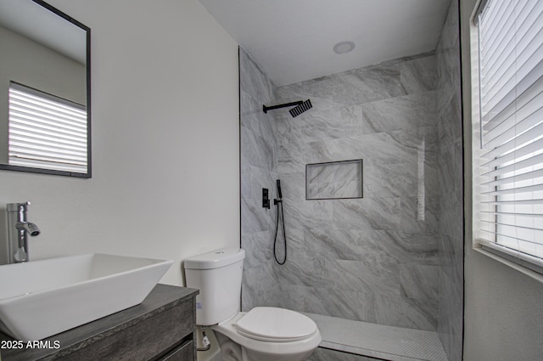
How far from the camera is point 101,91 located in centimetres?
115

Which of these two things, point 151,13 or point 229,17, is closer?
point 151,13

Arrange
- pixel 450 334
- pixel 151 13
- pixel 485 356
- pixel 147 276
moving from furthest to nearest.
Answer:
1. pixel 450 334
2. pixel 151 13
3. pixel 485 356
4. pixel 147 276

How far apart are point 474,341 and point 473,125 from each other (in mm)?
1091

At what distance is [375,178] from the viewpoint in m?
2.51

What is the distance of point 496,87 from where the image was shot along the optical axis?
3.87 feet

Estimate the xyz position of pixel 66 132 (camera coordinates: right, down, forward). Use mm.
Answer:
(-779, -181, 1018)

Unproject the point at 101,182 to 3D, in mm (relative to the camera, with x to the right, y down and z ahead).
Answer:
(-714, 7, 1124)

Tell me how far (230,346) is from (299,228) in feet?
4.55

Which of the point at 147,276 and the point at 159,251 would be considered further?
the point at 159,251

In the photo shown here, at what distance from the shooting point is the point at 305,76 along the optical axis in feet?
9.14

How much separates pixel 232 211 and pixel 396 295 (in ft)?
5.36

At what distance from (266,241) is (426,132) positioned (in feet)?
5.73

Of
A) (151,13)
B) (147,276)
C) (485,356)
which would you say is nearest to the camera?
(147,276)

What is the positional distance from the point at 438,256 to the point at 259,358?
169 centimetres

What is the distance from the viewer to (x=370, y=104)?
255cm

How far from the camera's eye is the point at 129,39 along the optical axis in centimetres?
129

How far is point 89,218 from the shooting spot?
107 cm

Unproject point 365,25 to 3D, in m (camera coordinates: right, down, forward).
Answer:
(0.71, -1.17, 2.02)

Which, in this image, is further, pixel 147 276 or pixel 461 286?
pixel 461 286

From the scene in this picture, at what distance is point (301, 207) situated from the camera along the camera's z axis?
279cm

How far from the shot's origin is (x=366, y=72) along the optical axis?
8.51 feet

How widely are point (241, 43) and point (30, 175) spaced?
1.85 m
